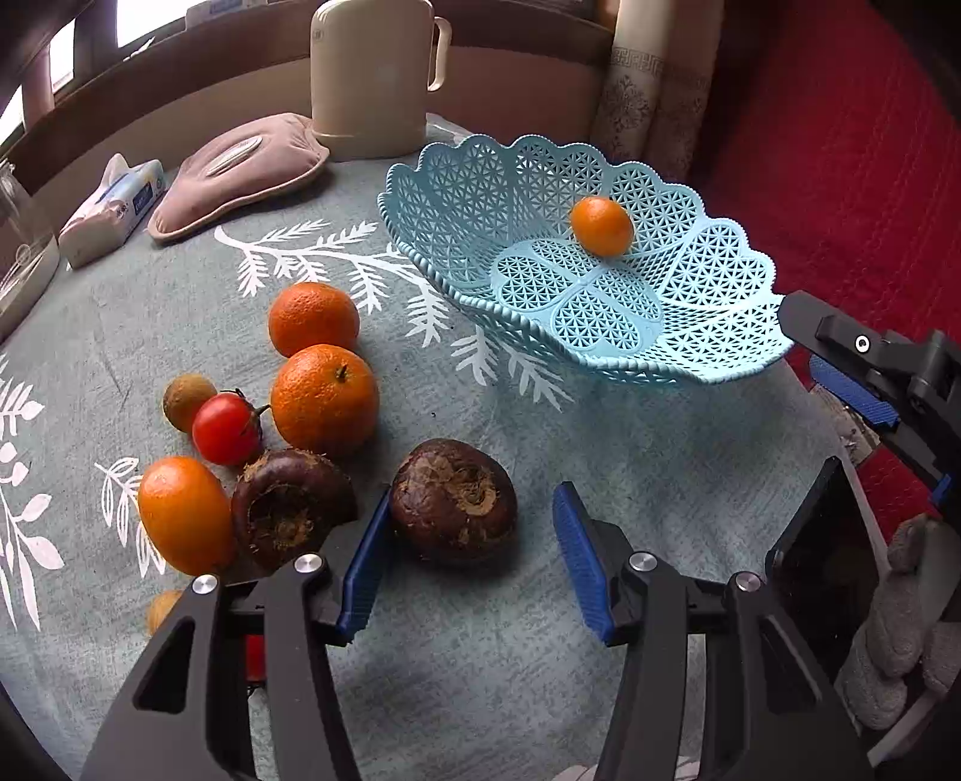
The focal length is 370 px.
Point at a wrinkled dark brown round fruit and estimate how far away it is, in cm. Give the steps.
Position in the image: (454, 500)
Opposite edges: (389, 502), (517, 502)
Size in pixels = 517 − 389 = 128 px
Physical size ≈ 3.8 cm
Depth = focal length × physical size ÷ size in pixels = 370 × 3.8 ÷ 128 = 11.0 cm
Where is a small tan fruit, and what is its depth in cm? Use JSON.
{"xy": [184, 401], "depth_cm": 11.3}
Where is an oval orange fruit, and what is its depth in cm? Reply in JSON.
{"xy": [182, 514], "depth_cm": 8.2}
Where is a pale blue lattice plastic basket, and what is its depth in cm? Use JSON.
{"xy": [480, 198], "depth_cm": 21.2}
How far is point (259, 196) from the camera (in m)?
0.216
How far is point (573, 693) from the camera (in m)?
0.087
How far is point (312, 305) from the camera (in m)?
0.132
